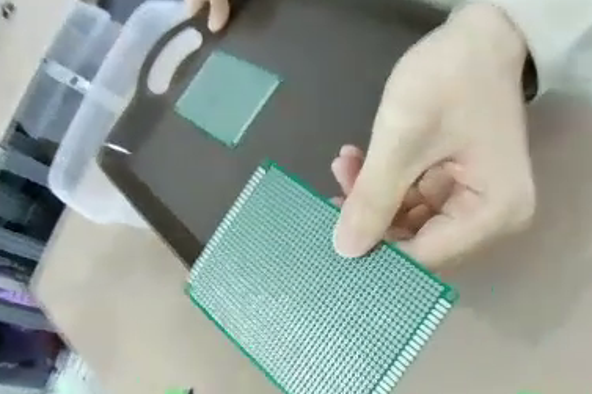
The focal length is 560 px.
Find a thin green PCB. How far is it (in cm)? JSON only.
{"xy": [231, 90], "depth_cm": 52.3}
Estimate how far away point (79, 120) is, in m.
0.763
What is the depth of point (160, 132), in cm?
56.0
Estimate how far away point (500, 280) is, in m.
0.512
